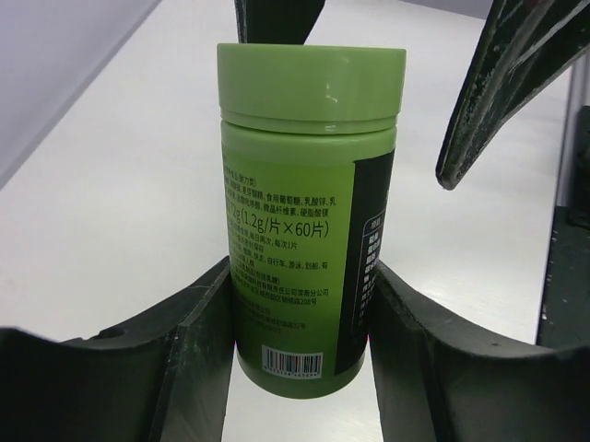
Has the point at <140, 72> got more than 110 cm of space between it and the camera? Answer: no
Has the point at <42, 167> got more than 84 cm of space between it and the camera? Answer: no
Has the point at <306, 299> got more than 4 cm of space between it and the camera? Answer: yes
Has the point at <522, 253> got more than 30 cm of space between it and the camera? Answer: yes
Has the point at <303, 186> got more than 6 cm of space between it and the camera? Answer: yes
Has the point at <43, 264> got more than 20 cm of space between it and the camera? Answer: yes
